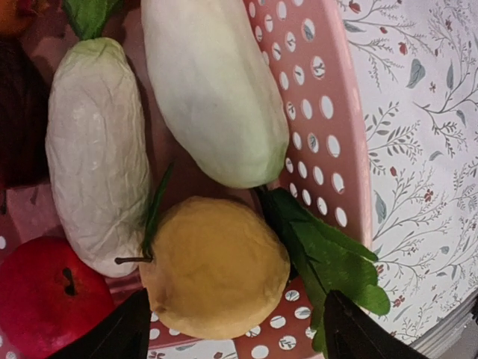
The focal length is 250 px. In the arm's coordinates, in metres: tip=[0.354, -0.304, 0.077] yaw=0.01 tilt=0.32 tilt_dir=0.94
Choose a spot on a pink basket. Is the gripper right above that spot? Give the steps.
Pink basket: at (299, 33)
Going straight down, the gripper lands at: (237, 304)
Offset right in the image ≈ 0.026 m
Offset up in the image ≈ 0.107 m
Image right, in the arm's axes = (cos(yaw), sin(yaw)) = (cos(0.01), sin(0.01)) = (1.000, 0.010)
Image up, in the arm's axes = (-sin(yaw), cos(yaw)) = (-0.010, 1.000)
Move = offset right · image right + offset up · image up = 0.026 · (1.000, 0.010) + 0.107 · (-0.010, 1.000) = (0.025, 0.107) m
Target = tip + move = (0.354, -0.304) + (0.025, 0.107) = (0.379, -0.197) m
Distance to move = √(0.025² + 0.107²) = 0.110 m
Lined up (within 0.02 m)? 0.110 ≥ 0.02, so no
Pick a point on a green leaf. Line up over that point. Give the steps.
Green leaf: at (153, 218)
Going straight down, the gripper lands at: (237, 304)
Offset right in the image ≈ -0.034 m
Offset up in the image ≈ 0.027 m
Image right, in the arm's axes = (cos(yaw), sin(yaw)) = (cos(0.01), sin(0.01)) = (1.000, 0.010)
Image up, in the arm's axes = (-sin(yaw), cos(yaw)) = (-0.010, 1.000)
Move = offset right · image right + offset up · image up = -0.034 · (1.000, 0.010) + 0.027 · (-0.010, 1.000) = (-0.034, 0.027) m
Target = tip + move = (0.354, -0.304) + (-0.034, 0.027) = (0.320, -0.277) m
Distance to move = √((-0.034)² + 0.027²) = 0.043 m
Lined up before moving (within 0.02 m)? 0.043 ≥ 0.02, so no
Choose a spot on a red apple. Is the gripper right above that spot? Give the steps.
Red apple: at (54, 298)
Going straight down, the gripper lands at: (237, 304)
Offset right in the image ≈ -0.086 m
Offset up in the image ≈ -0.006 m (measured parallel to the ground, though from here the point appears above the landing spot)
Image right, in the arm's axes = (cos(yaw), sin(yaw)) = (cos(0.01), sin(0.01)) = (1.000, 0.010)
Image up, in the arm's axes = (-sin(yaw), cos(yaw)) = (-0.010, 1.000)
Move = offset right · image right + offset up · image up = -0.086 · (1.000, 0.010) + (-0.006) · (-0.010, 1.000) = (-0.086, -0.007) m
Target = tip + move = (0.354, -0.304) + (-0.086, -0.007) = (0.268, -0.311) m
Distance to move = √((-0.086)² + (-0.007)²) = 0.086 m
Lined up (within 0.02 m)? 0.086 ≥ 0.02, so no
